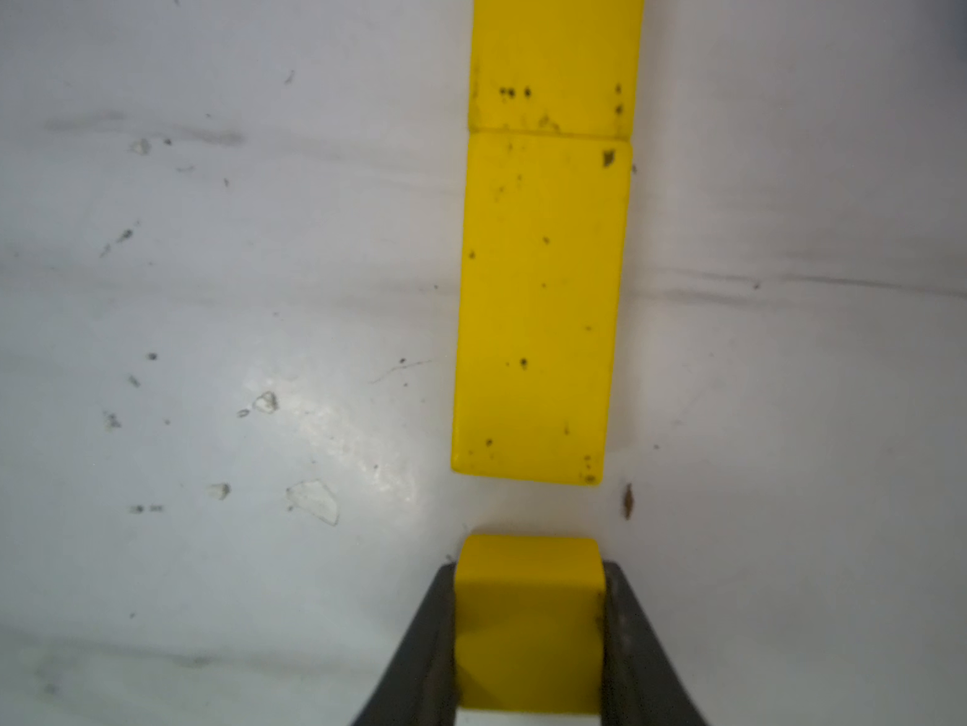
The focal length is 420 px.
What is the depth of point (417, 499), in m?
0.10
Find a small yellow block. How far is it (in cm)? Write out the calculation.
Position in the image: (553, 81)
Endpoints: (471, 61), (637, 69)
Size in the image = sqrt((637 - 471)^2 + (69 - 61)^2) = 166 px
Actual size ≈ 2.9 cm
Depth = focal length * actual size / size in the image = 420 * 2.9 / 166 = 7.3 cm
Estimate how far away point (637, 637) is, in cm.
7.1
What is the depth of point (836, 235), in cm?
8.8
